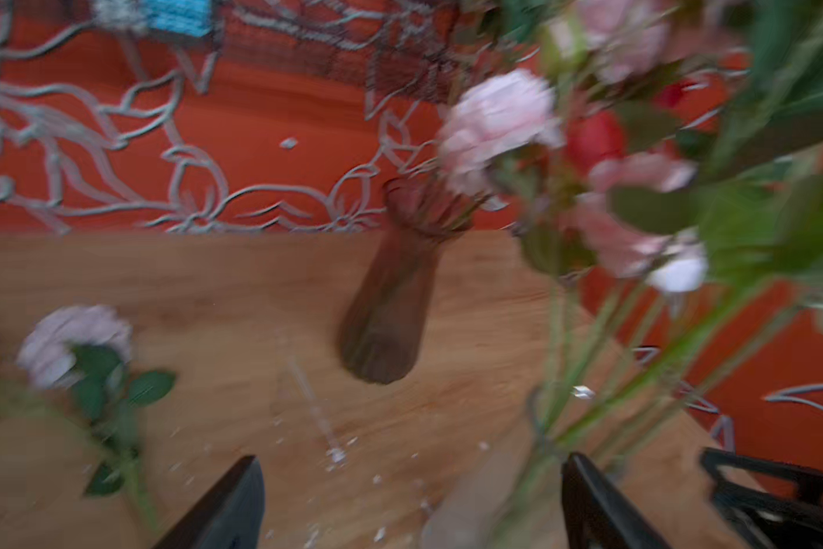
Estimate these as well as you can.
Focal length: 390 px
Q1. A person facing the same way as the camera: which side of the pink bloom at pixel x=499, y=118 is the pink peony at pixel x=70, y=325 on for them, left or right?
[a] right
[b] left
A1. [b] left

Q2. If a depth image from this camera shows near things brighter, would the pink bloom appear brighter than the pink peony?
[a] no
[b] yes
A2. [b] yes

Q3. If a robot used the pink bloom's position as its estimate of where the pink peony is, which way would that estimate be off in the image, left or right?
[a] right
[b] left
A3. [a] right

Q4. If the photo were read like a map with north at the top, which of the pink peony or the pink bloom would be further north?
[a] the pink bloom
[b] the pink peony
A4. [a] the pink bloom

